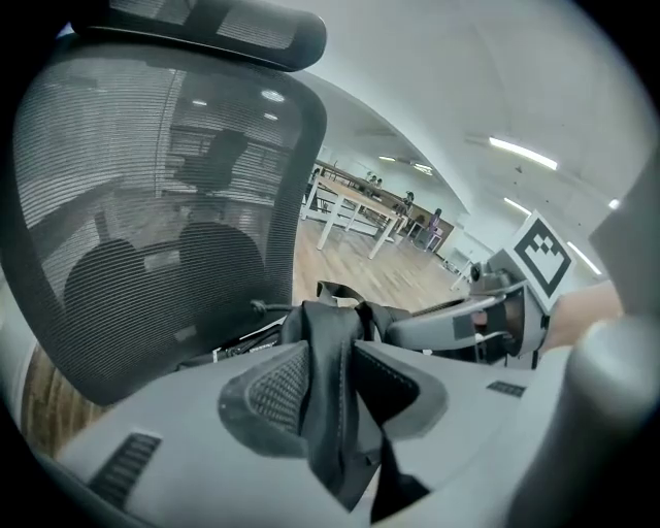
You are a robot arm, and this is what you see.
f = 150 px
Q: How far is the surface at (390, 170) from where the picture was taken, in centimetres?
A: 447.1 centimetres
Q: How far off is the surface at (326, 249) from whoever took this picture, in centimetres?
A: 198.1 centimetres
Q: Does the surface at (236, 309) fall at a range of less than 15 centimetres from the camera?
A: nope
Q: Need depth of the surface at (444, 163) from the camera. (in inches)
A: 108.3 inches
